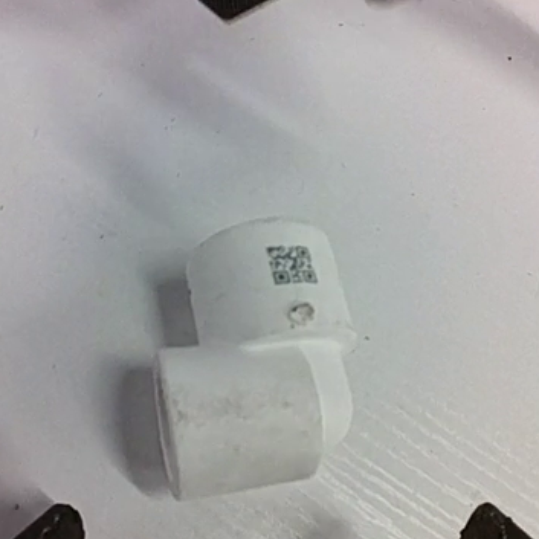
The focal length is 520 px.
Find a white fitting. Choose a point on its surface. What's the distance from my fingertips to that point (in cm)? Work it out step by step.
Where the fingertips would meet: pixel (280, 532), depth ≈ 9.4 cm
White fitting: pixel (255, 400), depth ≈ 9.9 cm
Ahead = object depth - fingertip depth = 9.9 - 9.4 = 0.5 cm
Right of the fingertips ≈ -0.5 cm
Down from the fingertips ≈ -2.6 cm
Straight-line distance = √(ahead² + right² + down²) = √(0.5² + (-0.5)² + (-2.6)²) = 2.7 cm
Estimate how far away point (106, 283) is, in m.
0.140
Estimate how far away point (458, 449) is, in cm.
14.4
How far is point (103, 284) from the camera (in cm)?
13.9
